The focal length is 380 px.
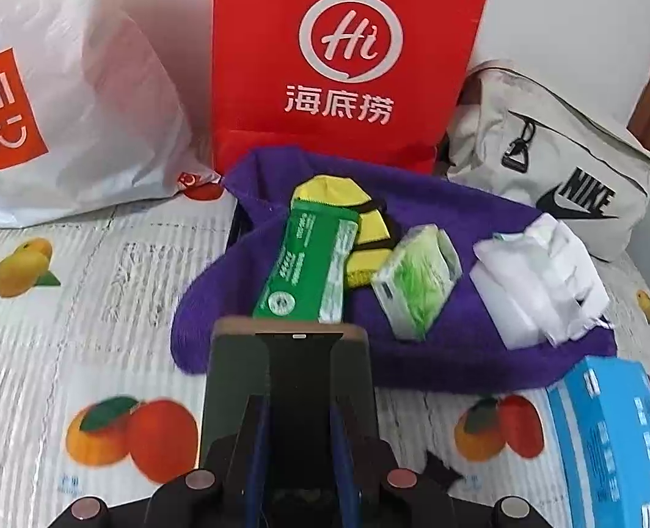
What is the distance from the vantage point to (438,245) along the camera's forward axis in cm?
27.0

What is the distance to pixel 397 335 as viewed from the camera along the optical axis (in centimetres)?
25.4

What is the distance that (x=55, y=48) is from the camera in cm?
16.1

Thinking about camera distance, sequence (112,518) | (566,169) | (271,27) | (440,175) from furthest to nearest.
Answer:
(440,175) > (566,169) > (271,27) > (112,518)

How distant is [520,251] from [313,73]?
0.239 meters

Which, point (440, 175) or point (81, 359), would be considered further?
point (440, 175)

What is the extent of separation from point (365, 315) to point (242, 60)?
23.5 cm

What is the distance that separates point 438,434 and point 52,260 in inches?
12.68

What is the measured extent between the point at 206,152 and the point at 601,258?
1.743ft

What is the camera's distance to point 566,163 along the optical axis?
0.361 metres

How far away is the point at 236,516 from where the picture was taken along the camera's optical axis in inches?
2.54

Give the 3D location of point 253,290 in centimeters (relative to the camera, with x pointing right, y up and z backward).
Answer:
(-4.7, -1.7, -24.4)

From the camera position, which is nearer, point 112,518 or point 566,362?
point 112,518

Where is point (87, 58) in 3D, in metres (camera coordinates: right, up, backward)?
(-0.146, 0.138, -0.179)

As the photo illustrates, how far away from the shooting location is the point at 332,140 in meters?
0.348

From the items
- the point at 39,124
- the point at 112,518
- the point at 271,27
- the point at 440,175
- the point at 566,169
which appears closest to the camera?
the point at 112,518

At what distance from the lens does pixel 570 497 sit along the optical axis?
0.193m

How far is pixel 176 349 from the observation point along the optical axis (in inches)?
8.12

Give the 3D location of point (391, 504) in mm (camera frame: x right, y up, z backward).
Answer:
(16, -52, -69)

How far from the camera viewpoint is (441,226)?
368 millimetres

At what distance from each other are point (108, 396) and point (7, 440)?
0.263ft

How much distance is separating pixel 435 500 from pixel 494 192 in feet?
1.284

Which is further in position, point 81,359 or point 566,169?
point 566,169
